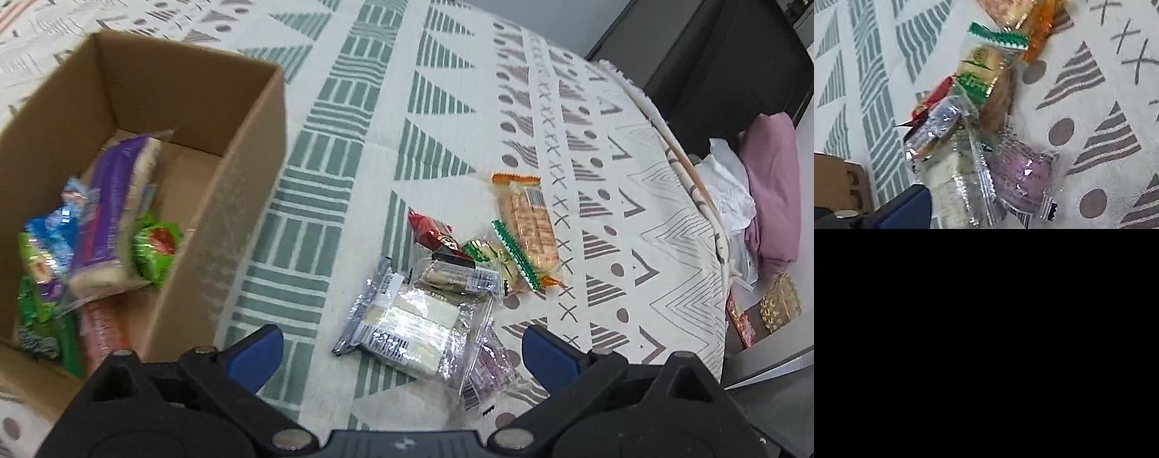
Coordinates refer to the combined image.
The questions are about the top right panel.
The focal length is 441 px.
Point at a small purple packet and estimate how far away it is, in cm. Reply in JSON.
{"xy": [1024, 172], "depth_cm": 22.9}
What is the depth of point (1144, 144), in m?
0.210
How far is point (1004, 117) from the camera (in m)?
0.269
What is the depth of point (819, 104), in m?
0.479
